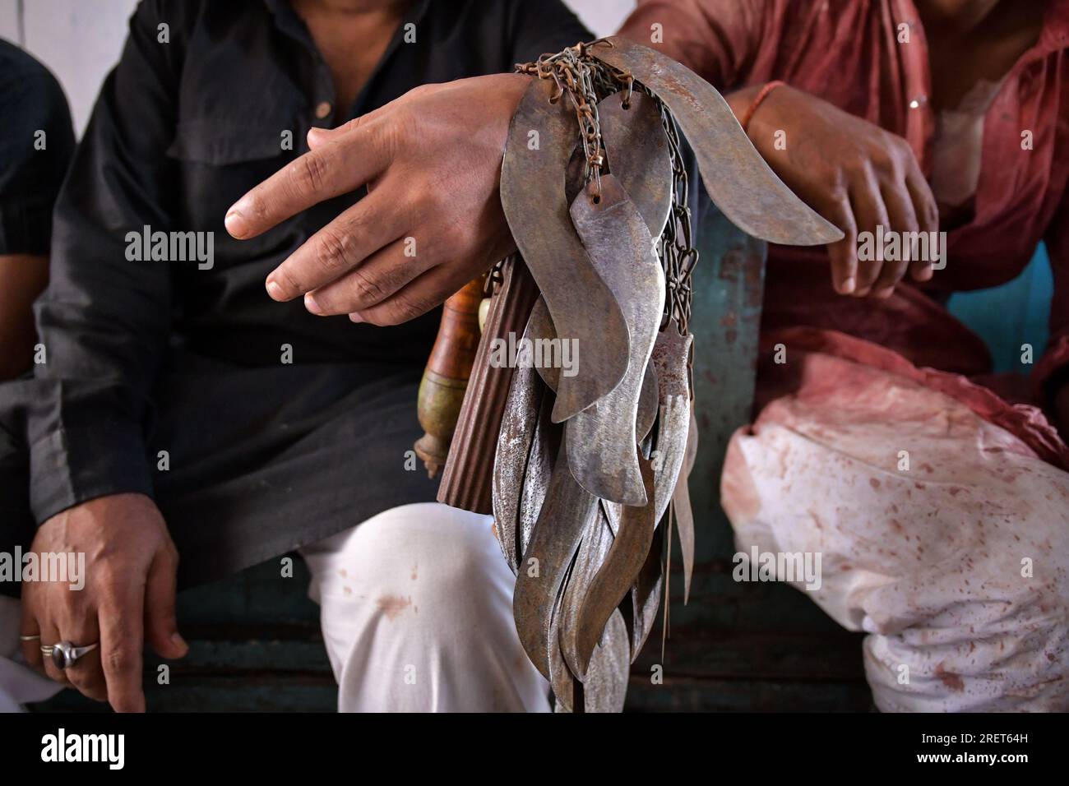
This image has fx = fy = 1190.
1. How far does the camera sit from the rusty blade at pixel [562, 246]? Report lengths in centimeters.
67.5
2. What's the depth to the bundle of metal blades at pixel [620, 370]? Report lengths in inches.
26.0
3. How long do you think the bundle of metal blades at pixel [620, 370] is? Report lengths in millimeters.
395
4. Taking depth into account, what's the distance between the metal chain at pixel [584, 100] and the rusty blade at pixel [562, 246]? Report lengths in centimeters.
9.1
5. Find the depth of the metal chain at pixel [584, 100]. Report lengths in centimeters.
69.5
